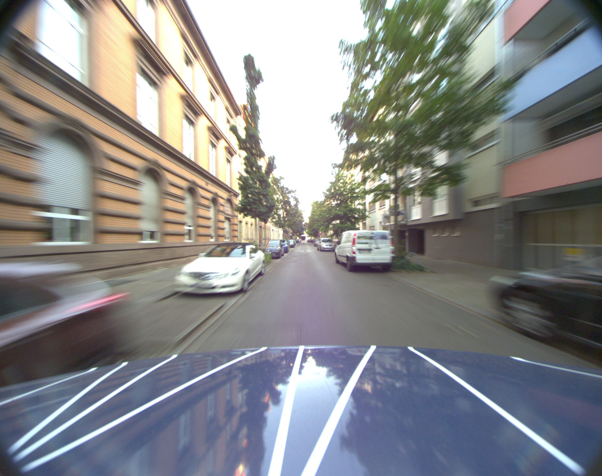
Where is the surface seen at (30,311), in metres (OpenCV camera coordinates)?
(-1.94, 0.51, 1.51)

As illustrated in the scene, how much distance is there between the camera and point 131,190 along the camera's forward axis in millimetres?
8041

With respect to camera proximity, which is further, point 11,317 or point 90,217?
point 90,217

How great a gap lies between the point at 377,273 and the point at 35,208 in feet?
37.5

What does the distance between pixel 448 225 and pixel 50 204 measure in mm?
16547

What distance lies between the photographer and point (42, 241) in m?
5.71

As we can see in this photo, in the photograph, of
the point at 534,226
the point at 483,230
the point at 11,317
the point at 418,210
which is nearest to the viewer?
the point at 11,317

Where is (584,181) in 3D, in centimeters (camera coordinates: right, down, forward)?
(712, -148, 533)

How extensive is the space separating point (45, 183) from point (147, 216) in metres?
3.72

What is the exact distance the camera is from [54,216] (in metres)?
6.81

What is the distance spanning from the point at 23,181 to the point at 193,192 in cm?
803

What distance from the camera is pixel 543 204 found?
289 inches

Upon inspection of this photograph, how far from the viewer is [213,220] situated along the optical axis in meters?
16.2

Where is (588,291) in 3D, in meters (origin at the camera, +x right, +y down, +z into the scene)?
(3.36, 0.60, 2.48)

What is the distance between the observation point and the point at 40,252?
5.48 meters

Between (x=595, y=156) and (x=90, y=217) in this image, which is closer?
(x=595, y=156)

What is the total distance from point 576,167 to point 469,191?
5.31 metres

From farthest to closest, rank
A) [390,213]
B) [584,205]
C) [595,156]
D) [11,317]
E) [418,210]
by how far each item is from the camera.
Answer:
[390,213], [418,210], [584,205], [595,156], [11,317]

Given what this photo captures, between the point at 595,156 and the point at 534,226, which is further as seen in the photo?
the point at 534,226

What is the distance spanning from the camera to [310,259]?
52.8 feet

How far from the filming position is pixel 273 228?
43.3 m

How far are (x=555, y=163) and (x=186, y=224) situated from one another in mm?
15320

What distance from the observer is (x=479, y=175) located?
9.98 m
